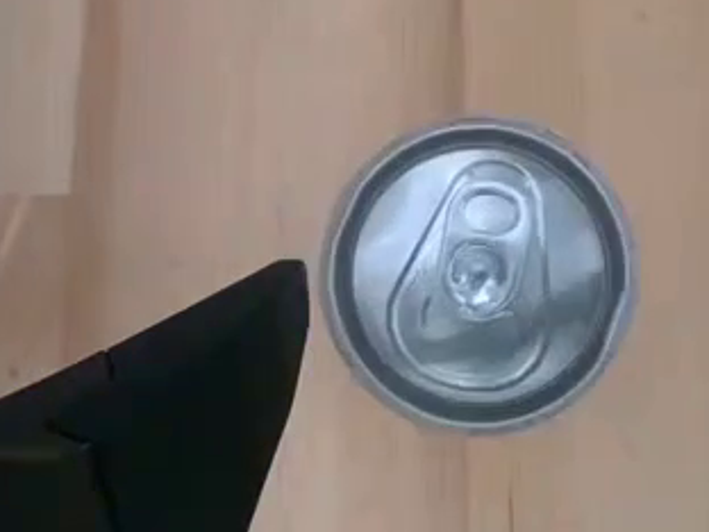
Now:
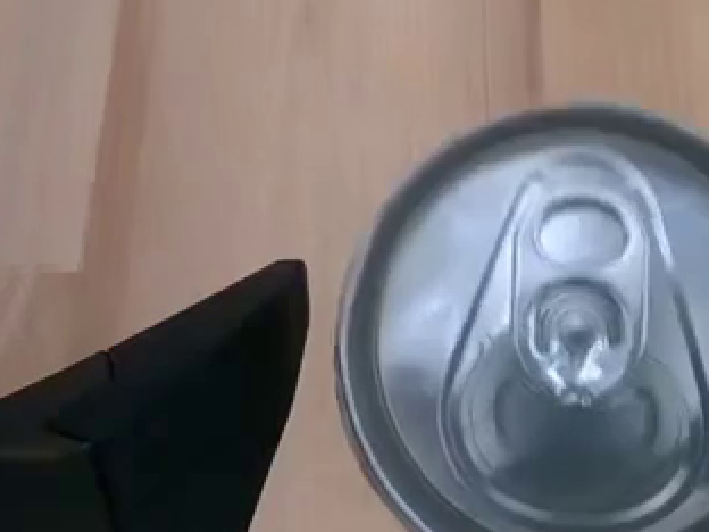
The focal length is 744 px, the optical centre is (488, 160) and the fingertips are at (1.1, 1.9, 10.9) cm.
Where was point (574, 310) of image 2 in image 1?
[478, 259]
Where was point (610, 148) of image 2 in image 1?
[514, 157]
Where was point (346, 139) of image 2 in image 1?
[300, 90]
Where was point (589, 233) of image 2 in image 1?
[495, 211]
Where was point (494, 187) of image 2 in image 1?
[435, 176]
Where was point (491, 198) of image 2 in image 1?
[433, 184]
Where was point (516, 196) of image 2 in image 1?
[451, 184]
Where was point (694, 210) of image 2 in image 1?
[562, 204]
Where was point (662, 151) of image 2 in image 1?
[548, 164]
